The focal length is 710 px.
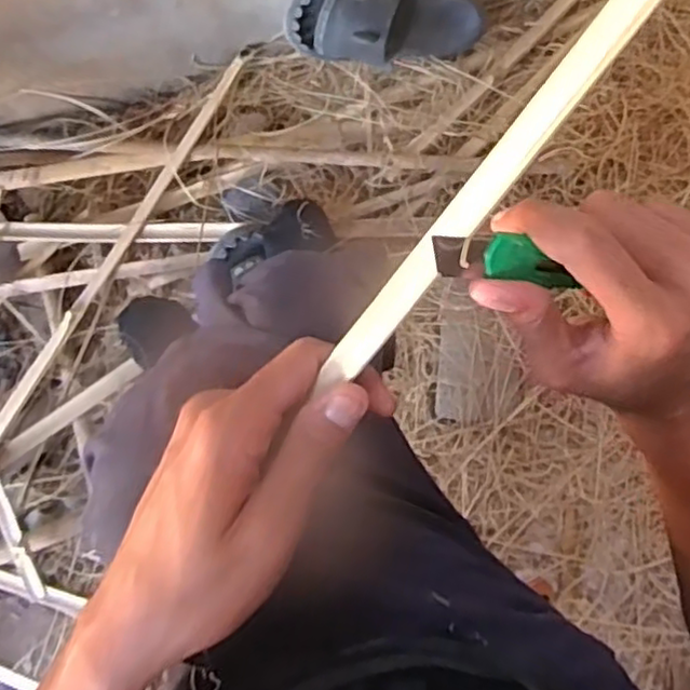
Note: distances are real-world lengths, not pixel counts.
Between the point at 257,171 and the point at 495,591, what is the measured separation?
0.666 meters

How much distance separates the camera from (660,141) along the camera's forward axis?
35.91 inches

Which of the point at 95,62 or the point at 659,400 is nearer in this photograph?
the point at 659,400

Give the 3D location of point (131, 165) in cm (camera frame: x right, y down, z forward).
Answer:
(-31.0, -26.6, 104.8)

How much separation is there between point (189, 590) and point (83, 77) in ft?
3.025

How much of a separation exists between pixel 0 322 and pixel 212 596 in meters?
0.866

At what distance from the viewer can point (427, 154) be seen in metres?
0.948

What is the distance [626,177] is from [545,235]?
71.7 cm

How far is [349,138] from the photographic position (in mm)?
996

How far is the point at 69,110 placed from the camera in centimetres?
108.5

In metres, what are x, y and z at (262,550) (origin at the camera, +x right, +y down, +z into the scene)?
(-0.030, 0.077, 0.294)

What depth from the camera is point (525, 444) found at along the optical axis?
3.062 ft

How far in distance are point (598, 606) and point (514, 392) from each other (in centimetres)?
28.3

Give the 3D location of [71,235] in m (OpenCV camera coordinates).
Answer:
(-0.382, -0.160, 1.036)

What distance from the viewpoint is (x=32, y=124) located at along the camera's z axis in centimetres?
109.9

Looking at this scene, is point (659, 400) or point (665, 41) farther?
point (665, 41)

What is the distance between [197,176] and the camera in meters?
1.059

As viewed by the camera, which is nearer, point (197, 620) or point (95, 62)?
point (197, 620)

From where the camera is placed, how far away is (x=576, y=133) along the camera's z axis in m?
0.930

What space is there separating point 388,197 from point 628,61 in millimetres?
408

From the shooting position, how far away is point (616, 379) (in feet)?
0.980
